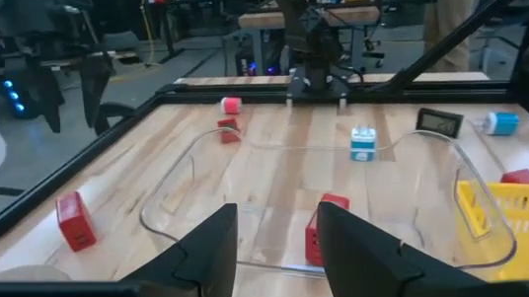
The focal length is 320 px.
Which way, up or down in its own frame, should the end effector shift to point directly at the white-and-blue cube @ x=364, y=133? down
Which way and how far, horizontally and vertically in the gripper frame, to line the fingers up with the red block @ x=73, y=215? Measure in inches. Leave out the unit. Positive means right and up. (-8.4, -4.9)
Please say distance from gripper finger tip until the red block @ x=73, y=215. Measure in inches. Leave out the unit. 13.0
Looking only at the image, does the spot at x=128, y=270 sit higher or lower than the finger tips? lower
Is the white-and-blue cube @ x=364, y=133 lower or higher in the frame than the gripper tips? higher
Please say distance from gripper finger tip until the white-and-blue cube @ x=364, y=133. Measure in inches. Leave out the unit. 15.5
